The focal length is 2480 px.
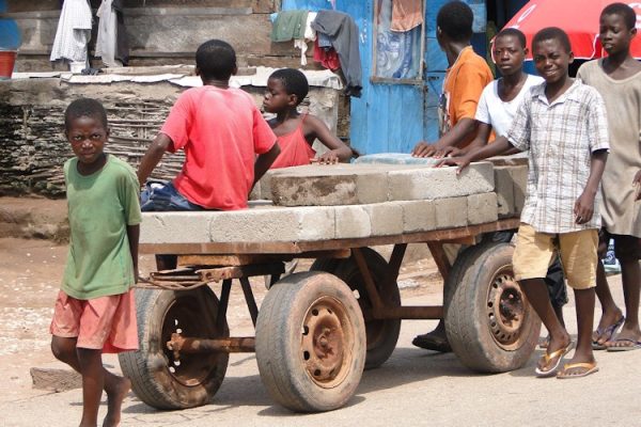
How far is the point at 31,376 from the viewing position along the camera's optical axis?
593 inches

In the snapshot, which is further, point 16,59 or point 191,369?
point 16,59

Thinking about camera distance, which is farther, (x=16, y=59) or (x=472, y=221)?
(x=16, y=59)

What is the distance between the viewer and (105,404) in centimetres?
1315

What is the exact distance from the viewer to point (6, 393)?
14.9m

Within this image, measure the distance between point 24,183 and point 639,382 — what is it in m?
15.0

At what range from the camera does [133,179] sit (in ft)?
34.9

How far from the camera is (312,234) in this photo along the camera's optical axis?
1145 centimetres

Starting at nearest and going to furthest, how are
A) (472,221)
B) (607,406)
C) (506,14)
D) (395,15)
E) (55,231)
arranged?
(607,406)
(472,221)
(55,231)
(395,15)
(506,14)

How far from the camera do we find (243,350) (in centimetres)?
1193

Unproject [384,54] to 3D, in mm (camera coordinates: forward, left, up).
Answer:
(28562, -732, 1828)

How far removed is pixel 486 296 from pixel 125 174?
3194mm

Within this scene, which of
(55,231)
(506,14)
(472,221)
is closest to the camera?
(472,221)

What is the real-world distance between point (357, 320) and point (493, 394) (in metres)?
0.76

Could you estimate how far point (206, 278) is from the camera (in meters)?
11.5

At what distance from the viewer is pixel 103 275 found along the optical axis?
10.4 metres

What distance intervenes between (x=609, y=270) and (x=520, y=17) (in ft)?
8.62

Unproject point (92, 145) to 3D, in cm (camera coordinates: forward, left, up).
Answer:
(1050, 97, 29)

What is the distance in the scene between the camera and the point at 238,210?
39.4 ft

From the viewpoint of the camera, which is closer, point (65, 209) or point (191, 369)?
point (191, 369)

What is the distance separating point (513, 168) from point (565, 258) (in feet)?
4.40

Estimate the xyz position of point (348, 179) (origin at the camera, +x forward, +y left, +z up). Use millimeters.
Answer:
(12094, -138, 164)

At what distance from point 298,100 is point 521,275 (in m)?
2.56
